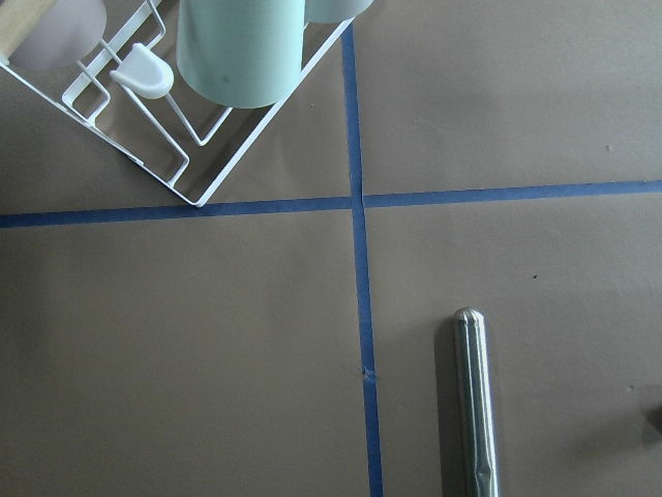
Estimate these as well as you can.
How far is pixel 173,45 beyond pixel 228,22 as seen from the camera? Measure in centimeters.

13cm

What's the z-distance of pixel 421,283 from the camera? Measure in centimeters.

38cm

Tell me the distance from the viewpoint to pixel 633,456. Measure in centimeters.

37cm

